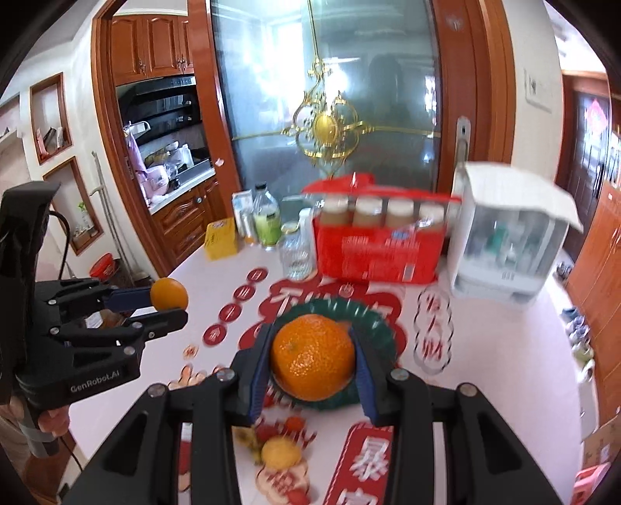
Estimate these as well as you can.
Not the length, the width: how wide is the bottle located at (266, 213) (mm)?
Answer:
76
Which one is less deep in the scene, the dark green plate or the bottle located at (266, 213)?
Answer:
dark green plate
